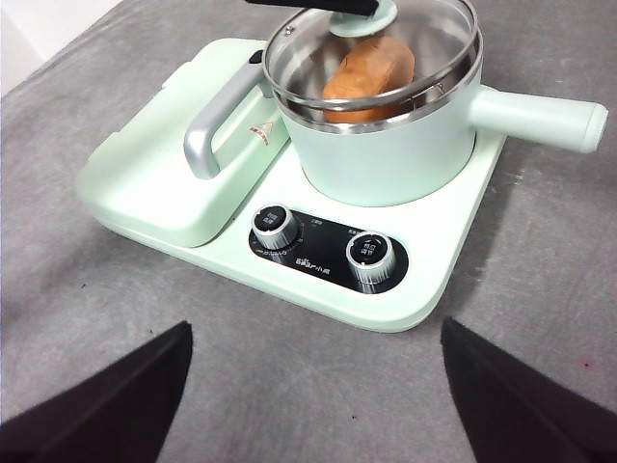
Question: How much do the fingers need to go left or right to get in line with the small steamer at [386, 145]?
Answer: From here, 4.7 cm right.

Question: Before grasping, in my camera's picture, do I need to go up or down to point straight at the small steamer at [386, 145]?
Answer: In the picture, up.

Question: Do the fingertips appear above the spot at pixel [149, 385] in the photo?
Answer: Yes.

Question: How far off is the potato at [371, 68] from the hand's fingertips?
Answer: 24.8 cm in a straight line.

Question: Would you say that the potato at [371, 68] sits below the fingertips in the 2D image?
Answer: No.

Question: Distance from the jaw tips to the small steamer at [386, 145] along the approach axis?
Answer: 19.4 cm or so.

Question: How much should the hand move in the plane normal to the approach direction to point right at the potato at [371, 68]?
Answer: It's 4.0 cm right and 6.7 cm up in the gripper's frame.

